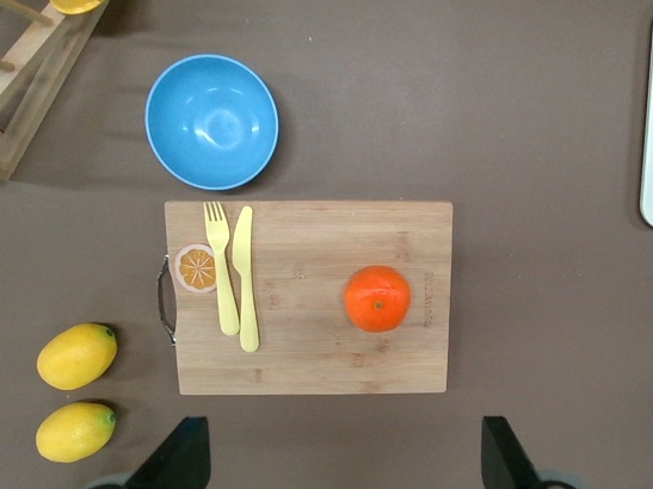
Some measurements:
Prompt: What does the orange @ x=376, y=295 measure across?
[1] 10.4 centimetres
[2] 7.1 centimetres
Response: [2]

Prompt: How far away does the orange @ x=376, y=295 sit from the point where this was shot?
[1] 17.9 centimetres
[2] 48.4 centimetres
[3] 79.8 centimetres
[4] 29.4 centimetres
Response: [2]

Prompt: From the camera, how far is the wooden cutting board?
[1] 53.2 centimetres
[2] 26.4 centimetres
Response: [1]

